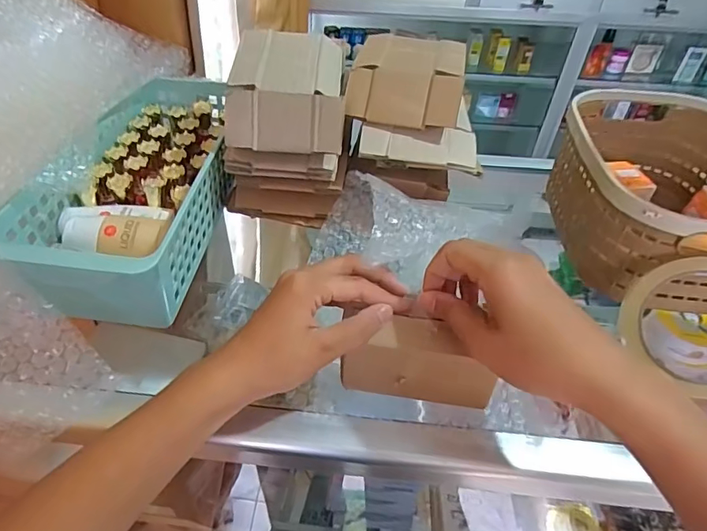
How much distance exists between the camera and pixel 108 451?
262 millimetres

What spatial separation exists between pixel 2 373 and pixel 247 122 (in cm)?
26.1

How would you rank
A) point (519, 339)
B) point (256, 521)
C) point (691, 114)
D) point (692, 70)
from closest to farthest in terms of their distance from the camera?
point (519, 339) → point (691, 114) → point (256, 521) → point (692, 70)

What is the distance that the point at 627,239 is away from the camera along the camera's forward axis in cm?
39.3

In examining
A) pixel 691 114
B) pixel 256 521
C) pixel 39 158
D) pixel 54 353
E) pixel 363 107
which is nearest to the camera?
pixel 54 353

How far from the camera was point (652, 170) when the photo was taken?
0.552 metres

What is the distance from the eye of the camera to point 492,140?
6.343 feet

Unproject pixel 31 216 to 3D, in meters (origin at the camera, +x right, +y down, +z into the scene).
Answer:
(-0.259, -0.040, 0.367)

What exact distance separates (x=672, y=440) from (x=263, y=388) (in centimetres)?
21.1

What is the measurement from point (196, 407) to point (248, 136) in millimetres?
232

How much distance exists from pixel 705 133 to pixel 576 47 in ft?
4.419

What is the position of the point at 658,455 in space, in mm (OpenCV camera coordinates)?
(142, 89, 241)

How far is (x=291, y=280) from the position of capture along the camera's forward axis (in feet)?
1.007

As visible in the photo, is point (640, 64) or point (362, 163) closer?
point (362, 163)

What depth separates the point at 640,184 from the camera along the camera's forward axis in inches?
20.54

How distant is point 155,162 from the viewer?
1.465 feet

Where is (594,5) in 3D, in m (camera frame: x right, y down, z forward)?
(0.746, -0.809, 1.584)

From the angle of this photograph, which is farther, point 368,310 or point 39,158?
point 39,158

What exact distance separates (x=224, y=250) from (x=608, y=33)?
1.526m

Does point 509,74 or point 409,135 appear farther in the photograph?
point 509,74

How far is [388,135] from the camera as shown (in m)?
0.434

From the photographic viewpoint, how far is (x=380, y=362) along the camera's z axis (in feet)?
1.076

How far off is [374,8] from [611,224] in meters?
1.546
